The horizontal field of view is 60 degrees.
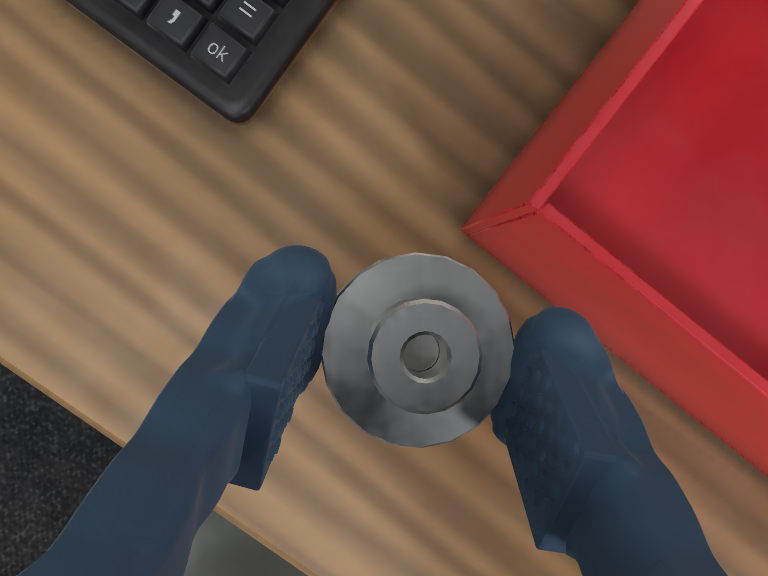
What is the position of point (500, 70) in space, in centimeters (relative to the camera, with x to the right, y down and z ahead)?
(5.2, -9.7, 29.8)

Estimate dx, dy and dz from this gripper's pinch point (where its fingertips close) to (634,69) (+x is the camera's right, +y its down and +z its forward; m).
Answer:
(0.064, -0.073, 0.054)

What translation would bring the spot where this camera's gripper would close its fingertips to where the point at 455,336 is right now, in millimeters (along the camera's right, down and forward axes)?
(6, -2, -16)

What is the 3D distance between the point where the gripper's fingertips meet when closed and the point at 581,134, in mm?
91

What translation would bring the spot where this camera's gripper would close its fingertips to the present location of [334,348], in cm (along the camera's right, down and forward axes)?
(-1.6, 0.1, -0.7)

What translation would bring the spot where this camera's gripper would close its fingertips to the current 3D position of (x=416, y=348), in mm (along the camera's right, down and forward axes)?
(0, 1, -4)

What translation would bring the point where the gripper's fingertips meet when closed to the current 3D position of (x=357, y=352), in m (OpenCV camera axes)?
(-0.012, 0.001, -0.007)

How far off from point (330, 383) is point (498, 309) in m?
0.036

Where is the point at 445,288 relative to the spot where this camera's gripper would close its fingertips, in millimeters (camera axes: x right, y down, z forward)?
(5, -11, -6)

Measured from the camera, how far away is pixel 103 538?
0.069 m

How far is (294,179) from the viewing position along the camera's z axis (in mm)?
293

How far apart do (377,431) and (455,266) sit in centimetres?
3.5

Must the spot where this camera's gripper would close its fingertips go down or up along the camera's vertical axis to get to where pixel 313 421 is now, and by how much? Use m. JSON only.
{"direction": "down", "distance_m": 0.048}

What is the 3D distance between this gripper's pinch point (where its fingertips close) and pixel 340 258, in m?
0.163

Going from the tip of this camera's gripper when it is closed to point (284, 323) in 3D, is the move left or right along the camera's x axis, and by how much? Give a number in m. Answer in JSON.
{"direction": "left", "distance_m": 0.023}

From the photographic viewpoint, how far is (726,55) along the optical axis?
0.300 m

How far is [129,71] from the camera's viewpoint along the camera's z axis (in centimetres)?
28.7

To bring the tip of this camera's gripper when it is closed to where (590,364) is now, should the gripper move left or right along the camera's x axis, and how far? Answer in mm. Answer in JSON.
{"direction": "right", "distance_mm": 31}

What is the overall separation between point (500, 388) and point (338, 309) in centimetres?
3.5

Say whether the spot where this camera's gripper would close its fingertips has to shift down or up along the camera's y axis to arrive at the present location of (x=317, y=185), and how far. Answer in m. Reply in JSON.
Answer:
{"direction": "up", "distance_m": 0.056}
